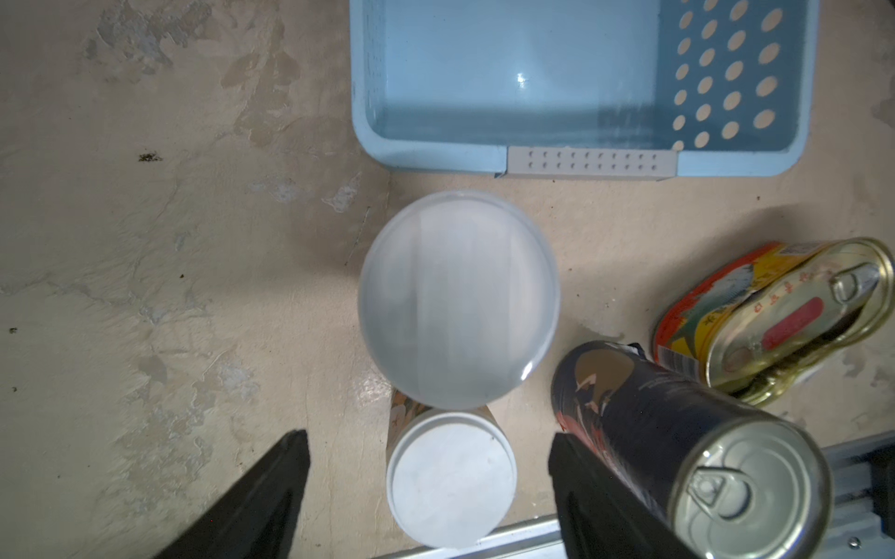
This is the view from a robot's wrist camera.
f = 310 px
[request] Is the light blue basket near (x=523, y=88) further left than the gripper is?
[reply] No.
[request] Distance from the jaw tips to the light blue basket along the approach axis?
[reply] About 18.0 cm.
[request] In the eye-in-hand camera, how far vertically is the light blue basket from the gripper's approach line?
[reply] Go 9.7 cm up.
